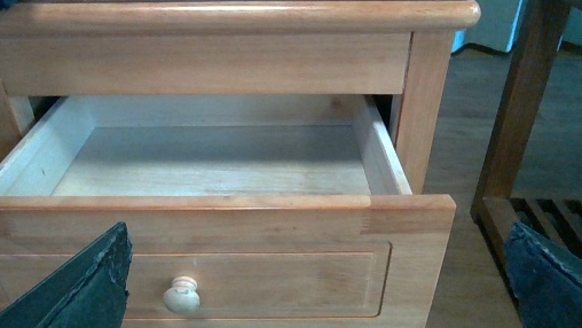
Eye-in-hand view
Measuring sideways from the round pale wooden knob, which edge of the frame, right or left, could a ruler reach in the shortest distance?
left

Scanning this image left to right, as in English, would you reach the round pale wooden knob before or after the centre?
before

